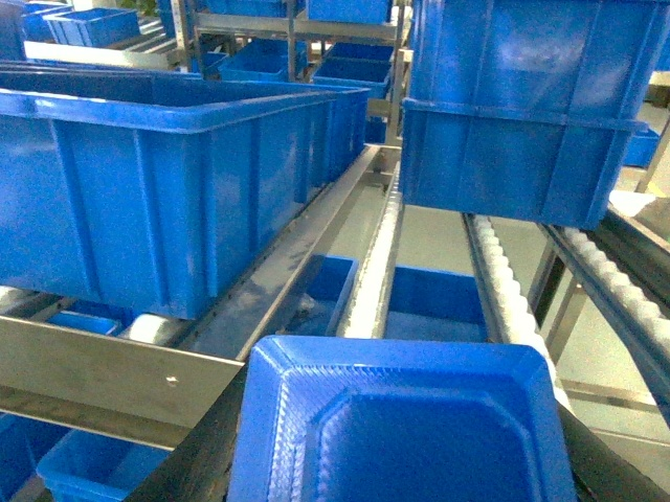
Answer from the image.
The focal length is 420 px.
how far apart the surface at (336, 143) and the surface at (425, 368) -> About 72.1 centimeters.
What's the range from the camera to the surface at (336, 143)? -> About 74.9 centimeters.
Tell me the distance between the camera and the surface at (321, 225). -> Depth: 53.7 centimeters.
